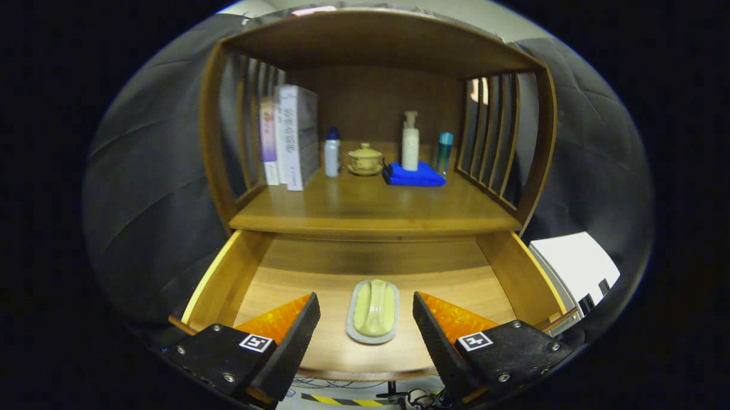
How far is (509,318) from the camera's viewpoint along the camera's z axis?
21.6 centimetres

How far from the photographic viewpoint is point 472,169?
0.472 metres

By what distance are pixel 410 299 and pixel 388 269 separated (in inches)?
3.26

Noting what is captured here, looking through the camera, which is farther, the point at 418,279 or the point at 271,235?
the point at 271,235

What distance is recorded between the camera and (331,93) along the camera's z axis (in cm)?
46.6

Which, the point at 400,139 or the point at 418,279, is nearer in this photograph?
the point at 418,279

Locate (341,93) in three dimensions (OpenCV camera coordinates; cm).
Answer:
(-6.4, -36.2, 46.8)

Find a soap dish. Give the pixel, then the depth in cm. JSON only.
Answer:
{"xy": [372, 310], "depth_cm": 23.9}

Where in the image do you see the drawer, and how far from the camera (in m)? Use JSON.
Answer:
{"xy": [232, 278], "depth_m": 0.246}

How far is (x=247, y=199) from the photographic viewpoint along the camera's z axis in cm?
34.4

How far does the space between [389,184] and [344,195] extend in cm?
11.4

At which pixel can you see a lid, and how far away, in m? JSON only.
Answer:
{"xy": [365, 151], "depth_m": 0.464}

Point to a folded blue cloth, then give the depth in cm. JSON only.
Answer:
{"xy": [414, 175], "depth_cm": 44.9}

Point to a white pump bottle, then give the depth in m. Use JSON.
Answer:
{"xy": [410, 142], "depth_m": 0.464}

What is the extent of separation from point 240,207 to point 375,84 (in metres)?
0.494

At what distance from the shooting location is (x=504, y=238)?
312mm

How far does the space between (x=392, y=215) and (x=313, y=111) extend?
1.155 feet

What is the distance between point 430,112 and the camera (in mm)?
493

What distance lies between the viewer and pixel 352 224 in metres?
0.296

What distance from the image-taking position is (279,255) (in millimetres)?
373

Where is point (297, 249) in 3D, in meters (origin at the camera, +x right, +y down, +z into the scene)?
(-0.145, 0.109, 0.393)

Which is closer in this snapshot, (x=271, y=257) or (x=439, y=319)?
(x=439, y=319)

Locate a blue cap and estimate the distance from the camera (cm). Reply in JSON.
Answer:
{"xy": [332, 133], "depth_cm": 42.1}
